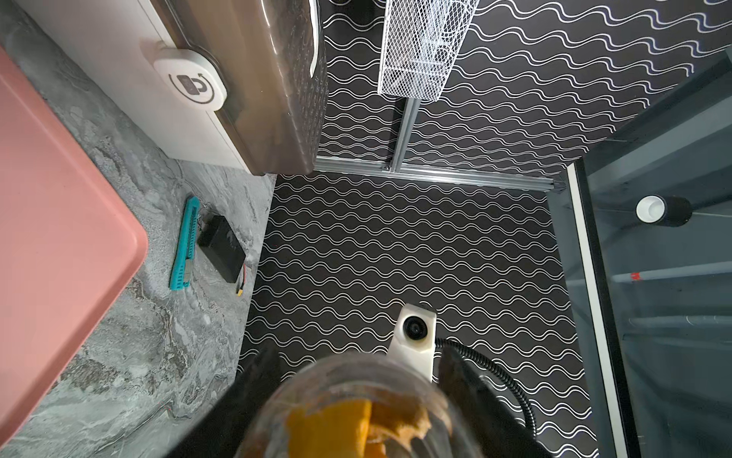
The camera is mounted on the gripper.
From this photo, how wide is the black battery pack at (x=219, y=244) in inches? about 2.7 in
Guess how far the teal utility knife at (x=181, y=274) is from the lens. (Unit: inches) about 16.2 in
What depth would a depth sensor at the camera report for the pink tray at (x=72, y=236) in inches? about 10.1 in
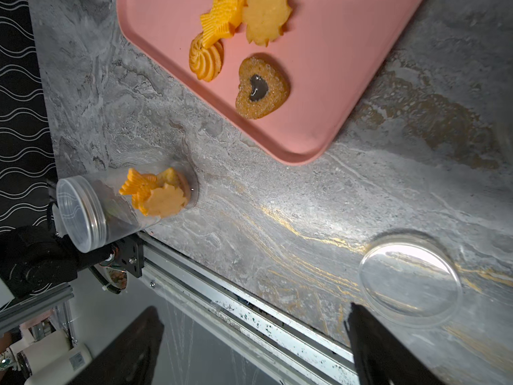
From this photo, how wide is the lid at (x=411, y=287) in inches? about 2.7 in
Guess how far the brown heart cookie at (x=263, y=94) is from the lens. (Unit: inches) about 7.7 in
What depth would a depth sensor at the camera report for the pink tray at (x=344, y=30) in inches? about 6.4 in
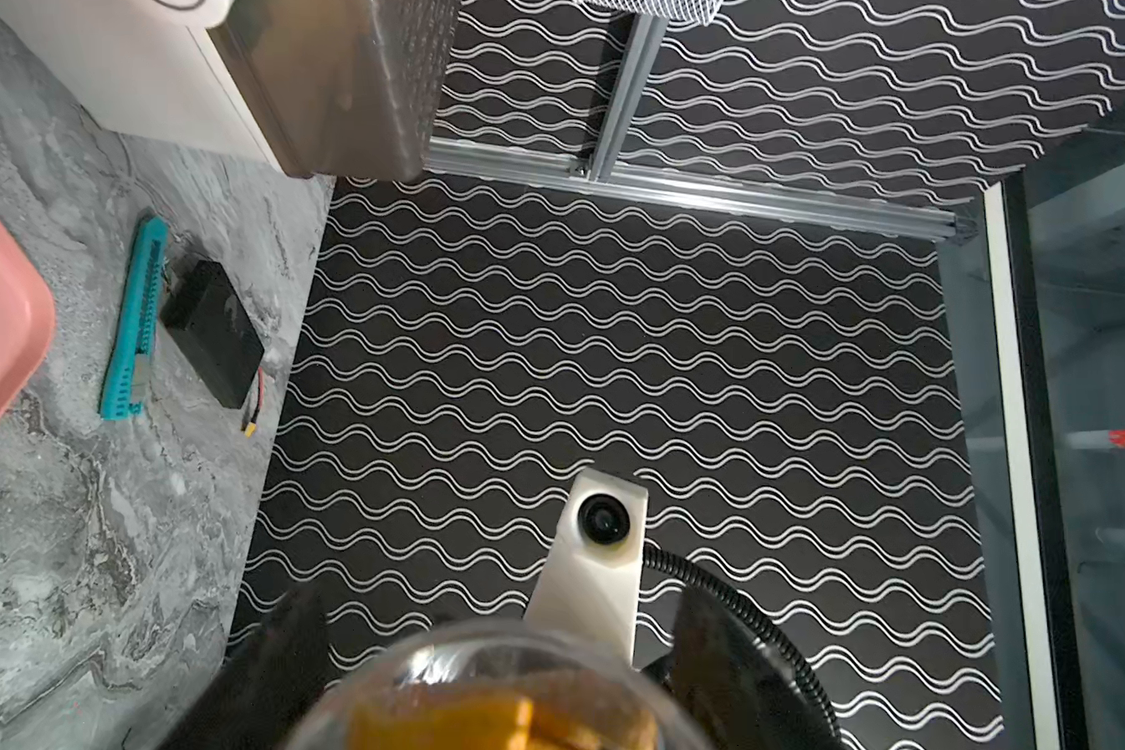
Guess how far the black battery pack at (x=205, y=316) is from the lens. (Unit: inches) about 18.9 in
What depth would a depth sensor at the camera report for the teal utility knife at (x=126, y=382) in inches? about 16.2 in
